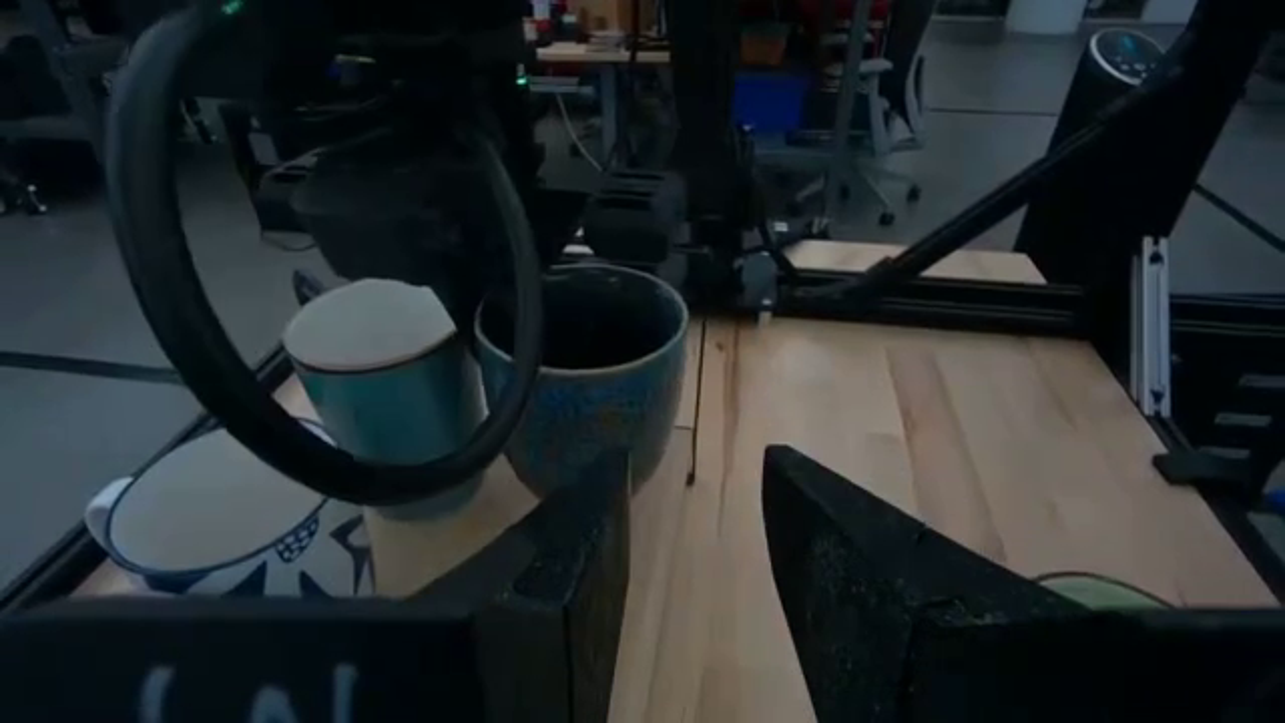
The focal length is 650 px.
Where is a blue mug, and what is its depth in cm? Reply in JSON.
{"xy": [211, 529], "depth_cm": 23.8}
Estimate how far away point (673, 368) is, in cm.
31.1
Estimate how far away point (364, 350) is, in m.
0.315
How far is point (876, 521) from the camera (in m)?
0.077
